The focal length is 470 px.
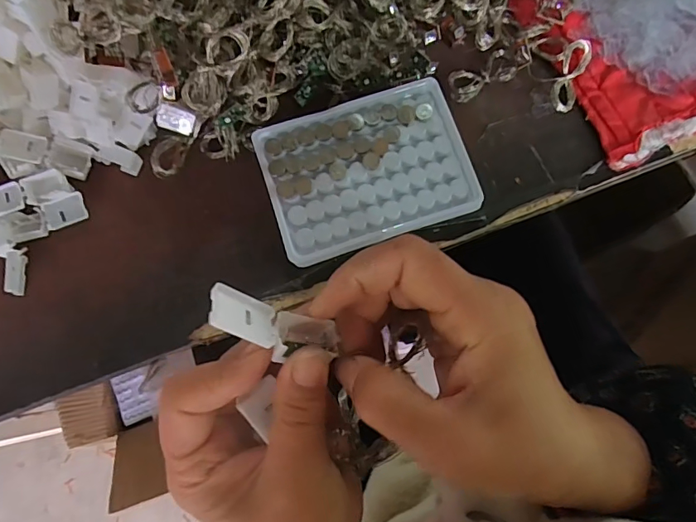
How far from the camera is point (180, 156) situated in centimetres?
33.7

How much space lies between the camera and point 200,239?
331 millimetres

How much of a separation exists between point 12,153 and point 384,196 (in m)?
0.252

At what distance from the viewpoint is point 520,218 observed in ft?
1.071

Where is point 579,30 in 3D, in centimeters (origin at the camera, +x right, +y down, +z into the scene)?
(16.9, -16.8, 34.3)

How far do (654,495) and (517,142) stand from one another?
0.229 m

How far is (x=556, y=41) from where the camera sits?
1.118 ft

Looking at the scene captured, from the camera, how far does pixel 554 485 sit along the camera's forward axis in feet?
0.571

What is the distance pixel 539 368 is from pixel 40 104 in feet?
1.119

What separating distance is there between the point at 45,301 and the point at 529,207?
1.108 ft

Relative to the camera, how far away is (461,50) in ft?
1.142

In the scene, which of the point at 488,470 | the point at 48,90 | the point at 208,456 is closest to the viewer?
the point at 488,470

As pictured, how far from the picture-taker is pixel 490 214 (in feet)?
1.065

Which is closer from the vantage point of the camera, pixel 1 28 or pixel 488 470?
pixel 488 470

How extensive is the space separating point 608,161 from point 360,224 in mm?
181

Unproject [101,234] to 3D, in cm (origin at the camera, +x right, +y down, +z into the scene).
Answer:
(-16.9, -1.8, 32.3)

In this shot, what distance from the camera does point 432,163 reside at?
1.008 ft

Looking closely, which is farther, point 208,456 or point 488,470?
point 208,456

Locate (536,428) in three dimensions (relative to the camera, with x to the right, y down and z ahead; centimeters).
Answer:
(6.8, 6.0, 16.9)

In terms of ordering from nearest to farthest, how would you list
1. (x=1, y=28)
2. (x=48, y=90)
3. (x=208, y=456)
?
(x=208, y=456) < (x=1, y=28) < (x=48, y=90)

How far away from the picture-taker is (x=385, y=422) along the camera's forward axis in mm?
169

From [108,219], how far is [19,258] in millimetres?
65

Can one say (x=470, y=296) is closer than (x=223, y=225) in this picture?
Yes
